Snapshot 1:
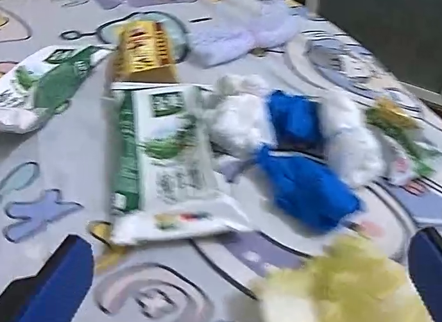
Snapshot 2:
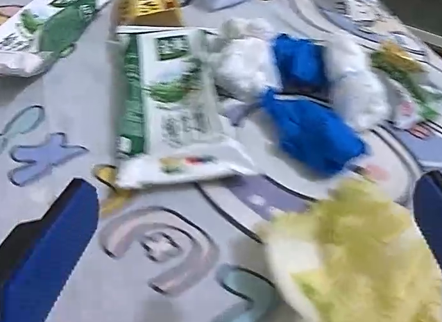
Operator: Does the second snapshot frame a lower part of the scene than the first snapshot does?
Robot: yes
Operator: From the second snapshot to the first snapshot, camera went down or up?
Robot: up
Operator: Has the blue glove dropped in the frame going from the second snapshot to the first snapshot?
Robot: yes
